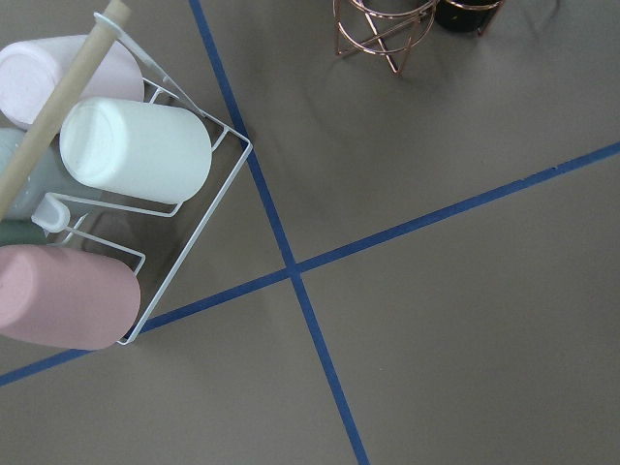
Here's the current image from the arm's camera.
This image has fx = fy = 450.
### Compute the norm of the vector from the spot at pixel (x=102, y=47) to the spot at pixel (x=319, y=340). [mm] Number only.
296

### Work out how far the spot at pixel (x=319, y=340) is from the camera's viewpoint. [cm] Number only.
42.8

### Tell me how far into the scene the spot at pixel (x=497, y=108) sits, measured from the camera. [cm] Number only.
43.1

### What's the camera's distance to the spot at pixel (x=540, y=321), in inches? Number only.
16.5

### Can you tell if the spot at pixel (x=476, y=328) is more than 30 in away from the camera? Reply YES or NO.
NO

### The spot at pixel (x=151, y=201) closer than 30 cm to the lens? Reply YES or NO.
NO

